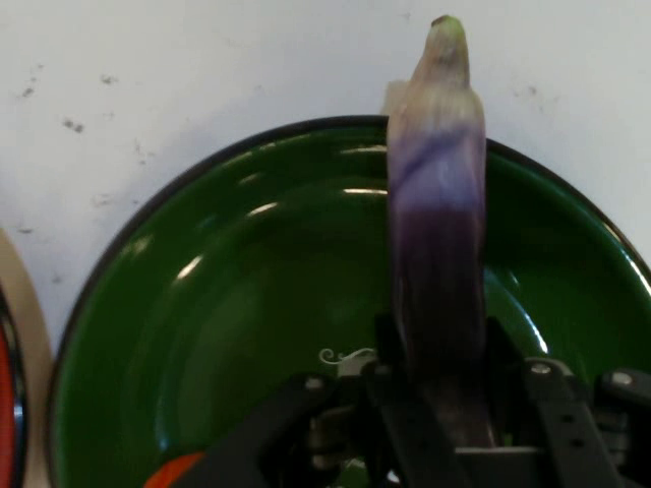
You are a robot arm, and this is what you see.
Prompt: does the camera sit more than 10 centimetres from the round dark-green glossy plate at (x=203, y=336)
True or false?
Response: True.

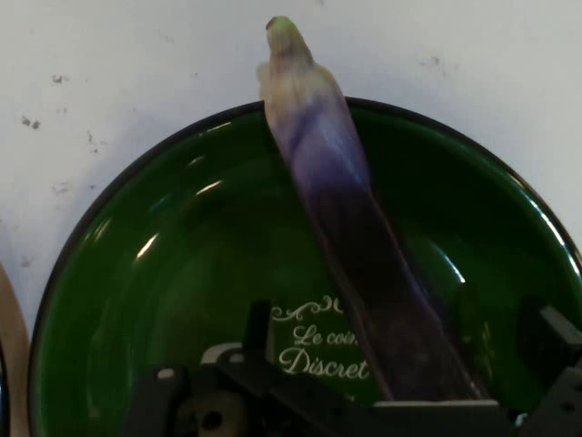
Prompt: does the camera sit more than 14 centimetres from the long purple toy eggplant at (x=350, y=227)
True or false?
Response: True.

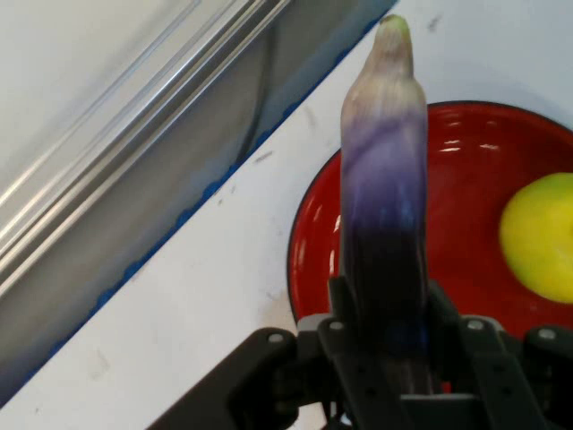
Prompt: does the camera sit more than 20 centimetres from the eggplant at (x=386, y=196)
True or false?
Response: False.

